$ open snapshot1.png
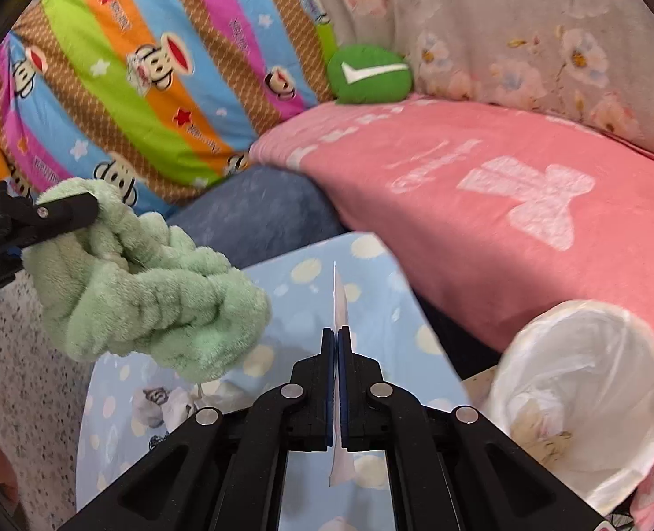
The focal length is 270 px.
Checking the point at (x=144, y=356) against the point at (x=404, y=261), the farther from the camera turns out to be the point at (x=404, y=261).
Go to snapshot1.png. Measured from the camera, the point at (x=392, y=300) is 0.345m away.
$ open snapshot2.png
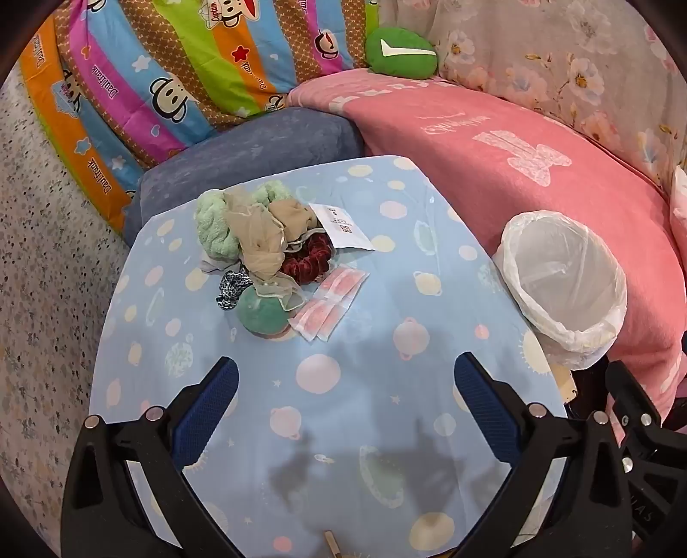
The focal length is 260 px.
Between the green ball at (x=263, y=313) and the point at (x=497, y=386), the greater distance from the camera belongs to the green ball at (x=263, y=313).
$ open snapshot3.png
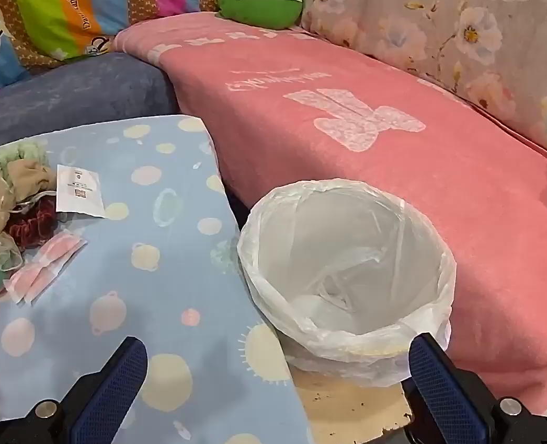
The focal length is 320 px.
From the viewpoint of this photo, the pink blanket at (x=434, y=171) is 0.504m away.
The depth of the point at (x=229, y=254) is 0.366m.
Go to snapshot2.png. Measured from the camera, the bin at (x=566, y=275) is 0.384m away.
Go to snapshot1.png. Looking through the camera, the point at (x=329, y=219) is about 0.780m away.
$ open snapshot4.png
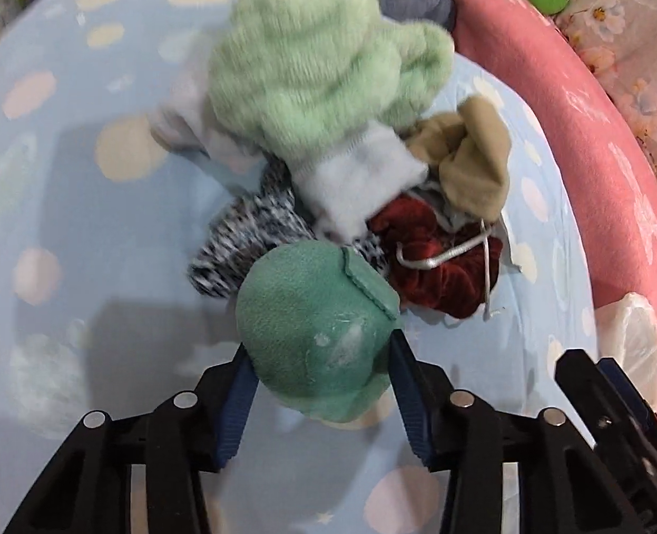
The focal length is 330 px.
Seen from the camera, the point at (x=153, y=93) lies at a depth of 0.166m.
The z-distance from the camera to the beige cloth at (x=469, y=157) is 0.136m.
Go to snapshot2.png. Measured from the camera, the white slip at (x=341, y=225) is 0.373m away.
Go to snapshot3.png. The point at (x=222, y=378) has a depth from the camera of 0.261m.
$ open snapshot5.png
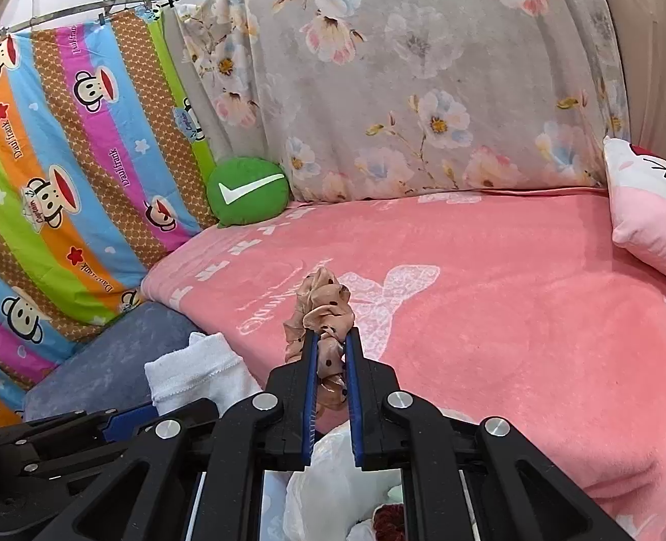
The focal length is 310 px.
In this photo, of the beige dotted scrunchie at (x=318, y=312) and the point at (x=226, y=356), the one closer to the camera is the beige dotted scrunchie at (x=318, y=312).
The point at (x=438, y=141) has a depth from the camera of 0.813m.
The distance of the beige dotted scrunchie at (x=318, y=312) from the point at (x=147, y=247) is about 1.174m.
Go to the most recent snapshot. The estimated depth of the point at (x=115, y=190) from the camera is 0.898m.
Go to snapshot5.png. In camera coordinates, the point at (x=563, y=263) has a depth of 0.471m.
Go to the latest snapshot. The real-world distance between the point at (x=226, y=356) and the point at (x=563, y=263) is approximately 0.577m.
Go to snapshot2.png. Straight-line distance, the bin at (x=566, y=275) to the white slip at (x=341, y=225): 0.448m.
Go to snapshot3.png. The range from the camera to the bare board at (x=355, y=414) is 0.462m.
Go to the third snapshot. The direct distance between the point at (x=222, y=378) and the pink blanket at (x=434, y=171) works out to 0.463m.
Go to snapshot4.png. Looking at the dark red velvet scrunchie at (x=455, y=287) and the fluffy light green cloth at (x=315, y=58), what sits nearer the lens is the fluffy light green cloth.
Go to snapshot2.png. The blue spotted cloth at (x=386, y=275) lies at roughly 0.345m from the camera.
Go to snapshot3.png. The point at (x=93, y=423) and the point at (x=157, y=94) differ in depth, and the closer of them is the point at (x=93, y=423).
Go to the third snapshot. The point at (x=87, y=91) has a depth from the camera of 0.709m.
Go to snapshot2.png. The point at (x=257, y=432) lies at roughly 0.236m from the camera.
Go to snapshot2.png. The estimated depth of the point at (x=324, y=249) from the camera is 0.335m.
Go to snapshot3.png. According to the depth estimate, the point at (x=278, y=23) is 1.147m from the camera.
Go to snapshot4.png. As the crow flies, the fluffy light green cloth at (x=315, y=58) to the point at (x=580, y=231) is 0.513m.
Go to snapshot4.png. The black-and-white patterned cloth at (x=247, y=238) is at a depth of 0.136m.
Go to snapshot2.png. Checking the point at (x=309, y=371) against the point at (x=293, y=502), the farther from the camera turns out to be the point at (x=309, y=371).
